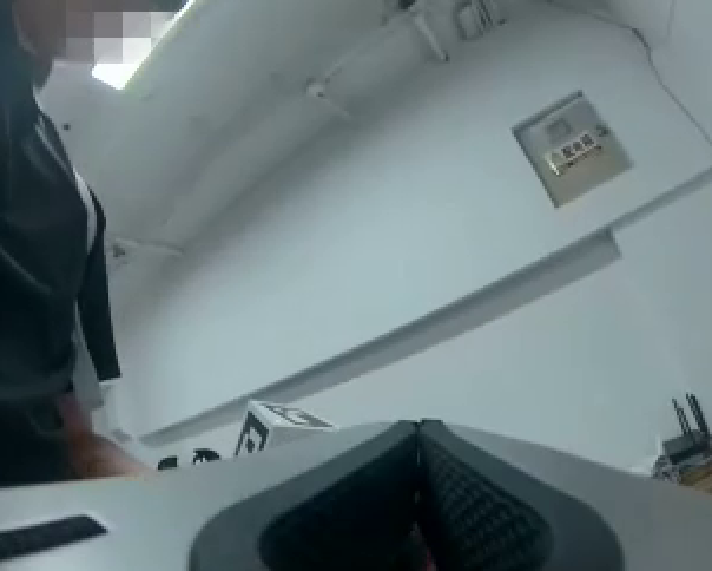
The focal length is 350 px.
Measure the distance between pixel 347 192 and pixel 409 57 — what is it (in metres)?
1.038

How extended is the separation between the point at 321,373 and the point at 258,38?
2.269 meters

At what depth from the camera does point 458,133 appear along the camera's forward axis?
197.9 cm

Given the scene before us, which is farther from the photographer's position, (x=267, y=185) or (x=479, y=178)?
(x=267, y=185)

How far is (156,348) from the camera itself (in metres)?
3.753

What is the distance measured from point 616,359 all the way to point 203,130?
10.224 ft

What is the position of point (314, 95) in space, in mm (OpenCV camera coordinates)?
(-299, -1206, 2130)

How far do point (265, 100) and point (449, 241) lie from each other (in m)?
1.712

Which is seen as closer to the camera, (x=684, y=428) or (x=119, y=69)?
(x=684, y=428)

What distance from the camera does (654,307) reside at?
131.7 centimetres

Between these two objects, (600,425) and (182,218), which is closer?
(600,425)

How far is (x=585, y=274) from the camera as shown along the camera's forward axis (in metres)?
1.580

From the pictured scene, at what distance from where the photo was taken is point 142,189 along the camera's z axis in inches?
115.34

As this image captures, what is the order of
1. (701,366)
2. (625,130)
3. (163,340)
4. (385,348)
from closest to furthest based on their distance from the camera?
1. (701,366)
2. (625,130)
3. (385,348)
4. (163,340)

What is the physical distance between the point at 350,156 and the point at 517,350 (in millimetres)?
1704

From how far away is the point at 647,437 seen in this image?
52.09 inches

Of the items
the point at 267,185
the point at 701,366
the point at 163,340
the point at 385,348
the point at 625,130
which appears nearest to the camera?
the point at 701,366

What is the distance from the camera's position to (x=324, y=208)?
2.530 meters

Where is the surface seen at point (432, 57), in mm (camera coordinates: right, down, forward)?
(488, -1592, 2160)

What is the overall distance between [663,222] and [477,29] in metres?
1.716

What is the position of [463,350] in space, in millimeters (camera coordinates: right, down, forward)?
(598, 377, 1952)

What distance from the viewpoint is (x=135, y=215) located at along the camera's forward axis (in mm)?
3183

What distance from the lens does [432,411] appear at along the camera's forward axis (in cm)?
202.5
